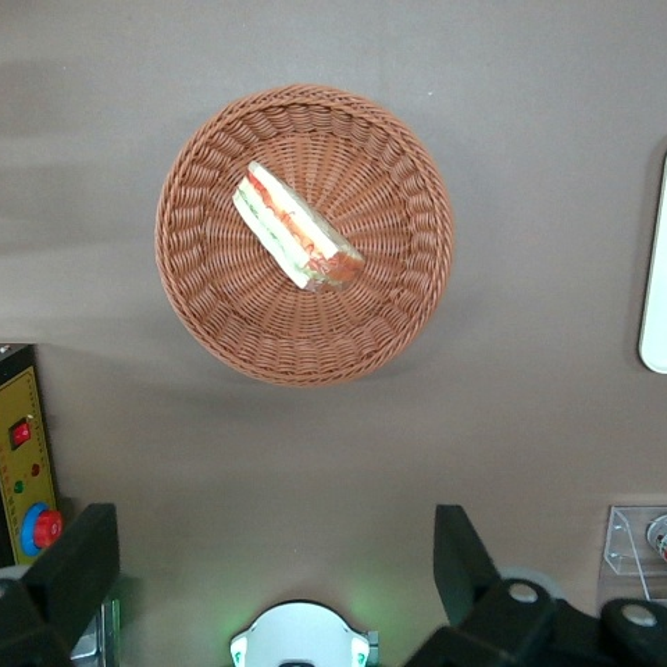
Looking at the picture, what's the actual width of the basket?
A. 0.291 metres B. 0.420 metres C. 0.875 metres D. 0.606 metres
A
What's the camera's distance to the sandwich?
A. 0.300 metres B. 0.478 metres C. 0.188 metres
B
Let me know the depth of the basket.
A. 0.576 metres B. 0.331 metres
A
What's the grasp width for the sandwich?
A. 0.053 metres B. 0.025 metres C. 0.006 metres D. 0.012 metres
A
